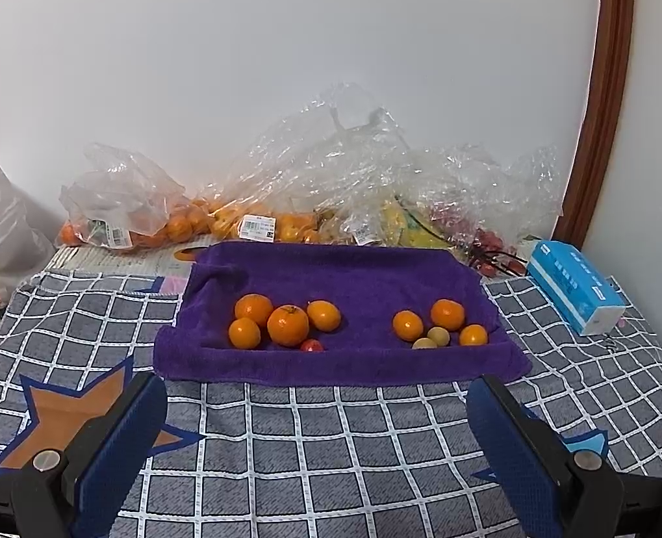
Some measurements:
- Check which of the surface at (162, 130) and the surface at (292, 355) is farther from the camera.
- the surface at (162, 130)
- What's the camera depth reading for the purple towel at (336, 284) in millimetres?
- approximately 519mm
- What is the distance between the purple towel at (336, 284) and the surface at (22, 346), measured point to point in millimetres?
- approximately 391mm
